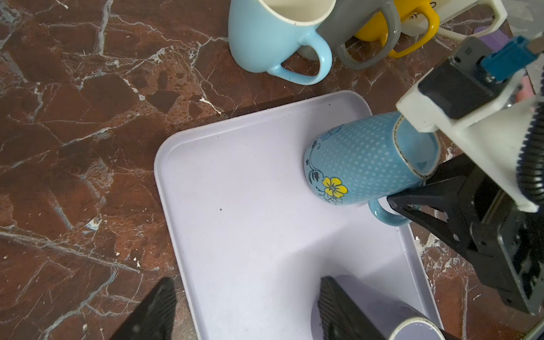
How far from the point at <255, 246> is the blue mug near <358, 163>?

about 129 mm

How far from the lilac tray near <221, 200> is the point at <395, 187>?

about 161 mm

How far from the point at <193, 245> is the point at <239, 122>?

about 127 mm

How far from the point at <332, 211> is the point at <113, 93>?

about 267 mm

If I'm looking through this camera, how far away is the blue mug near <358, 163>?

about 222 mm

